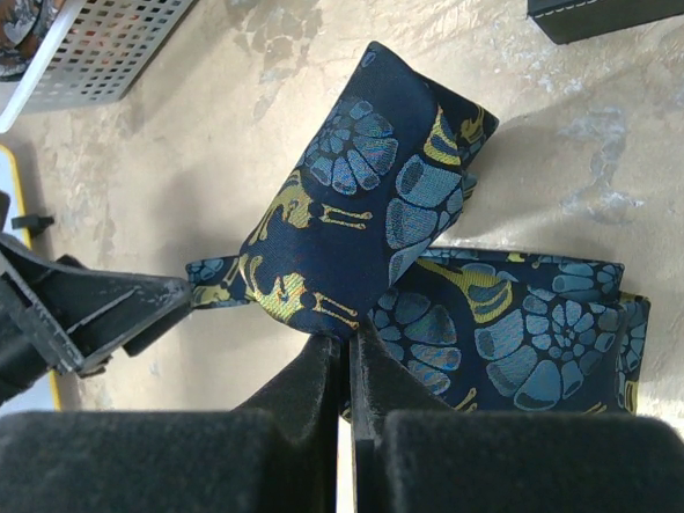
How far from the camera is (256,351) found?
40.2cm

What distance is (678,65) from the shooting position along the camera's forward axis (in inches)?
8.87

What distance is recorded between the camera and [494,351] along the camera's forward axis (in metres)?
0.180

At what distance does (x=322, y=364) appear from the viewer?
0.102 m

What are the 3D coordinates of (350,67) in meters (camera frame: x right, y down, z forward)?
(0.005, -0.123, 0.333)

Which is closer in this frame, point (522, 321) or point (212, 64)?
point (522, 321)

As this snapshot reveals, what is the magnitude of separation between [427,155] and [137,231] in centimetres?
41.4

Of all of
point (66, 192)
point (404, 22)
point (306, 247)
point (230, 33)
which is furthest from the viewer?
point (66, 192)

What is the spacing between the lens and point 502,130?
0.275 m

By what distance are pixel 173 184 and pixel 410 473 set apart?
454mm

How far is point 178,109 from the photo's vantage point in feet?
1.445

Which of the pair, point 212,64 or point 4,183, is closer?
point 212,64

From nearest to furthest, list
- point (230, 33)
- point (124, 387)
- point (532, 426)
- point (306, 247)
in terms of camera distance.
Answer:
point (532, 426) < point (306, 247) < point (230, 33) < point (124, 387)

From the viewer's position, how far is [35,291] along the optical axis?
1.029 ft

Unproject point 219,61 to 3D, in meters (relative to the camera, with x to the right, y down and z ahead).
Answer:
(-0.098, -0.155, 0.407)

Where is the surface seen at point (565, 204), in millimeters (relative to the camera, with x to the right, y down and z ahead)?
(115, -27, 257)

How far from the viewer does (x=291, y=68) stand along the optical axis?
1.189 feet

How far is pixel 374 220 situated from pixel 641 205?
171mm

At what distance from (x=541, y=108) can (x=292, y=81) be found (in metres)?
0.178

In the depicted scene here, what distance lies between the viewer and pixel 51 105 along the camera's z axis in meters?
0.427

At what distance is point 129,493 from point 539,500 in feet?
0.084

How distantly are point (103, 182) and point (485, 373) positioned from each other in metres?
0.469

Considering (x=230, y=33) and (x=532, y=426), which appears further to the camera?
(x=230, y=33)
